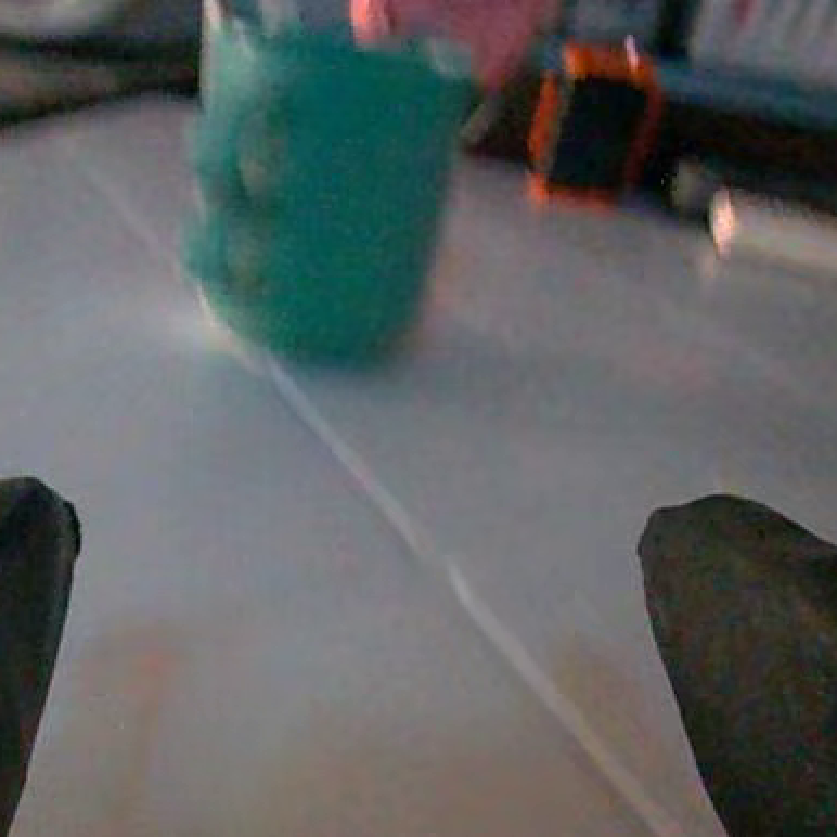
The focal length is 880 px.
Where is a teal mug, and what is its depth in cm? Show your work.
Position in the image: (324, 146)
Endpoints: (197, 176), (442, 212)
Size in pixels = √((442 - 197)² + (212 - 176)²) = 248 px
True size ≈ 7.2 cm
Depth = focal length · true size / size in pixels = 880 · 7.2 / 248 = 25.5 cm
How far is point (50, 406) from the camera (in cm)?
23.3
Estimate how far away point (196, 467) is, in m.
0.216
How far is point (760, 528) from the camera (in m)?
0.086
